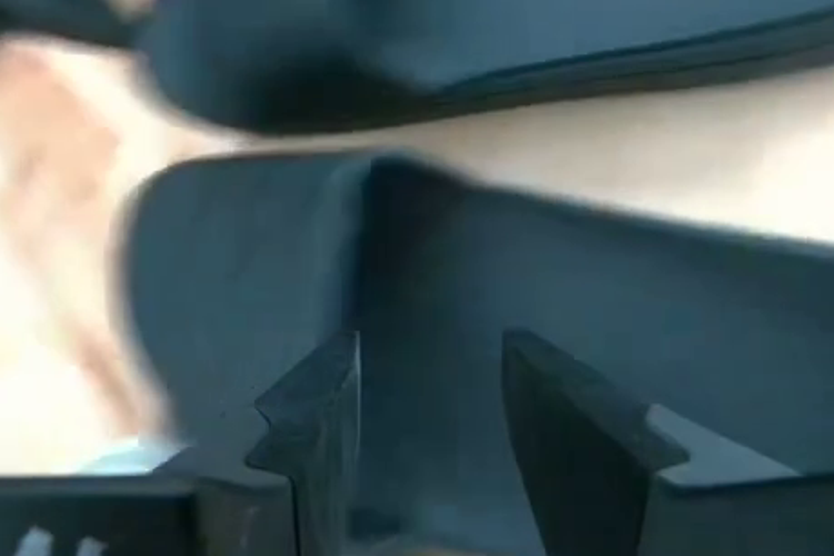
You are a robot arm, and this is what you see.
Straight-line range from the fingertips to the black slide @ (x=331, y=26): 97 mm.
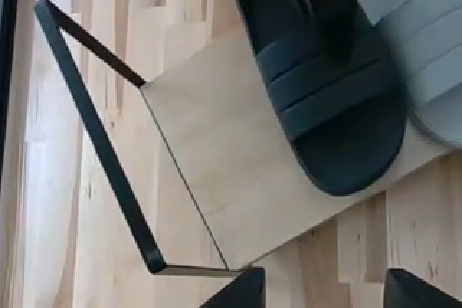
Straight-line range from the fingertips to the black slide @ (x=327, y=69): 233 mm.
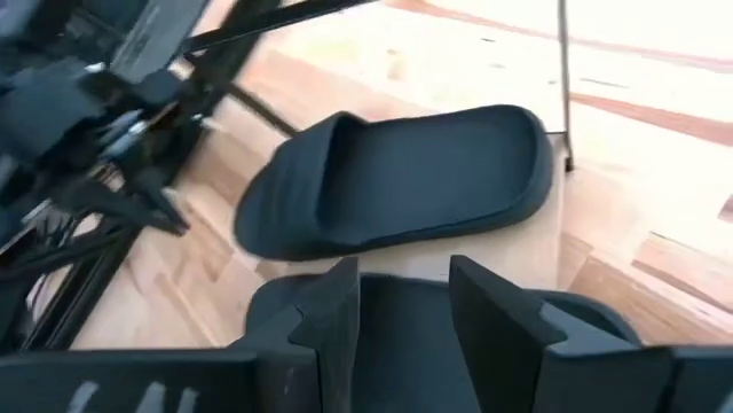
Straight-line range from the fingertips to the black slide @ (x=364, y=185): 151 mm.
